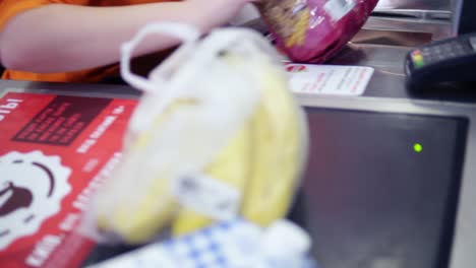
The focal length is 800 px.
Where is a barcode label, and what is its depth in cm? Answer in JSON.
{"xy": [207, 196], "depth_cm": 73.3}
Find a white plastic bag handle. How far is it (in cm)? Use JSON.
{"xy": [139, 37], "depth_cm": 76.6}
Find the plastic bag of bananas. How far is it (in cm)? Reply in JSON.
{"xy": [204, 139], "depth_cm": 73.1}
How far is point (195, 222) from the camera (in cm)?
74.6
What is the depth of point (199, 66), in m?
0.747
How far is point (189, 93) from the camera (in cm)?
74.3
